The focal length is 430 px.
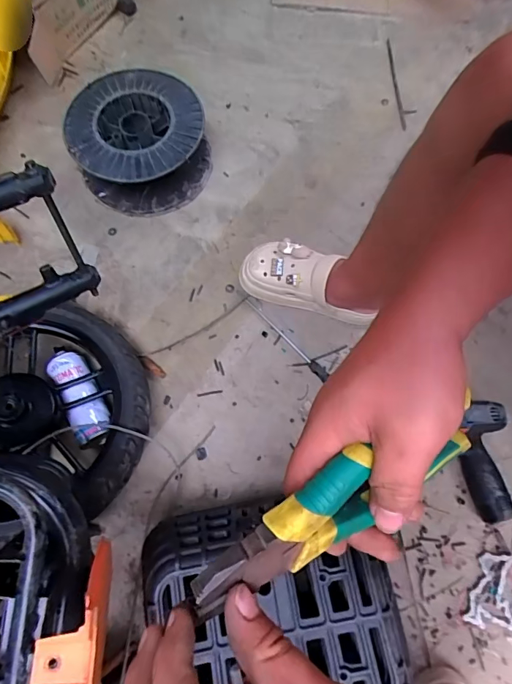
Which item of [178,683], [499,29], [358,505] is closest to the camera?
[178,683]

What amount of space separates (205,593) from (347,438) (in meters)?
0.099

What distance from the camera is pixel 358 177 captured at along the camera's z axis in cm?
94.1

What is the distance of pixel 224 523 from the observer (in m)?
0.568

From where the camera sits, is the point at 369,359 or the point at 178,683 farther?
the point at 369,359

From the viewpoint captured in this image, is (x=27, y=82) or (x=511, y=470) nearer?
(x=511, y=470)

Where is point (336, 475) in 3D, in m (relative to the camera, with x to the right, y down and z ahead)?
(0.041, 0.068, 0.218)

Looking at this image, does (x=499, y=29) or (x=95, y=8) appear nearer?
(x=95, y=8)

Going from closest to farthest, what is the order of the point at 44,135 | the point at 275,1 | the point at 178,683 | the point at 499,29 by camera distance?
the point at 178,683
the point at 44,135
the point at 275,1
the point at 499,29

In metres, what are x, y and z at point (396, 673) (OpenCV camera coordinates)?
(0.150, 0.355, 0.459)

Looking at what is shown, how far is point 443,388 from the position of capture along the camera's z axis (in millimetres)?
200

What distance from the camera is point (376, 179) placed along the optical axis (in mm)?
957

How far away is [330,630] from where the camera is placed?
1.546 ft

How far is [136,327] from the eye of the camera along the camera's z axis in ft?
2.683

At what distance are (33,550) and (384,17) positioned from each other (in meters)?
1.551

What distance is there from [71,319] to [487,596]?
0.816 m

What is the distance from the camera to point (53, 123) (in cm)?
100.3

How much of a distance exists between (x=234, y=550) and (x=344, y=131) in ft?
3.307

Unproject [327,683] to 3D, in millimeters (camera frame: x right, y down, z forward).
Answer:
(30, 143, 180)

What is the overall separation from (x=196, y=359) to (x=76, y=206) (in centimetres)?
42.1

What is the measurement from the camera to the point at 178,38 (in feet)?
3.497

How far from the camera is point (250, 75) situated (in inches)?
40.48

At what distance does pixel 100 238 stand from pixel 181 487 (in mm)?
516
